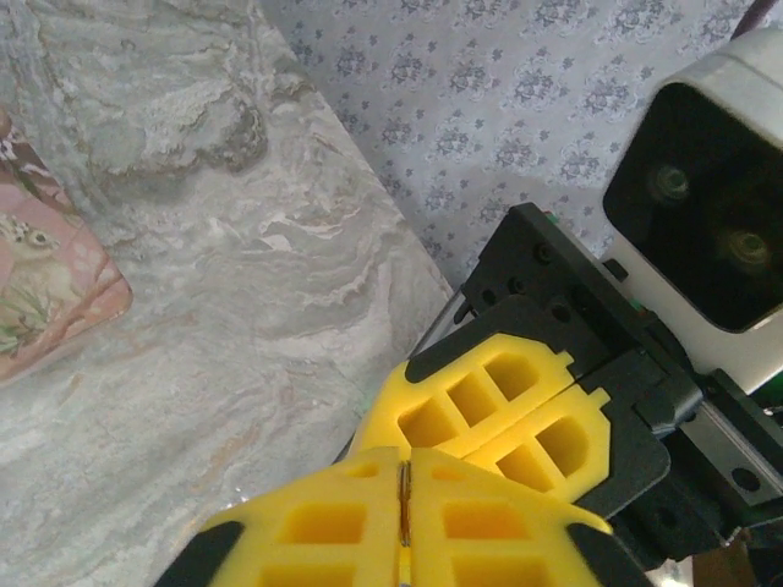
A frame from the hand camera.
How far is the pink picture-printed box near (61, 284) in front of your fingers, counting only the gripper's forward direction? Approx. 17.6 cm.
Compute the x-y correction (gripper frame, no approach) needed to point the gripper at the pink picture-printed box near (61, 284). 19.5 cm left; 4.0 cm down.
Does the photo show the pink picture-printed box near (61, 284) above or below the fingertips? Above.
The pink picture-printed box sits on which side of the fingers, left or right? Left.
